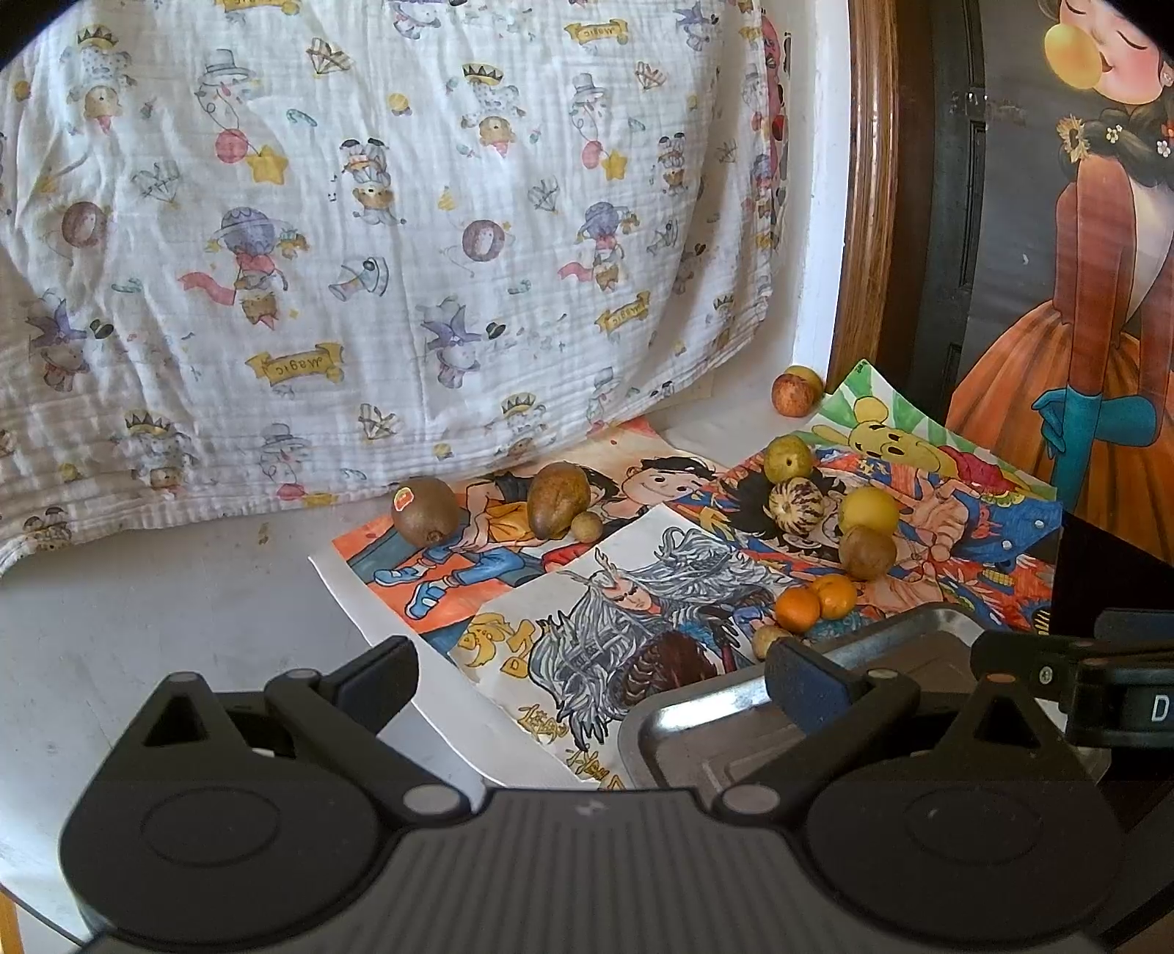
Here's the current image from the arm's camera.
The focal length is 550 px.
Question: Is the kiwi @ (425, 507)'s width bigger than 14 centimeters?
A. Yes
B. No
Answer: B

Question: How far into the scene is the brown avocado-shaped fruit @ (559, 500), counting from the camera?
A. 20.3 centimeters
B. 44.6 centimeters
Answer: B

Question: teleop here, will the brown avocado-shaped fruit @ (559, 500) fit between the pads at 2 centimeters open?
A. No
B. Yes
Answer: A

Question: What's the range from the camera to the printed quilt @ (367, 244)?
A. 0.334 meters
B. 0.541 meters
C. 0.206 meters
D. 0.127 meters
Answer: A

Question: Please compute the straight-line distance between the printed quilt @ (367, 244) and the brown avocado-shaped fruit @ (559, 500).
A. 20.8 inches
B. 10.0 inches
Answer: B

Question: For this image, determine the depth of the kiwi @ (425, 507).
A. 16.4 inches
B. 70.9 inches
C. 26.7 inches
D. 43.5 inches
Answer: A

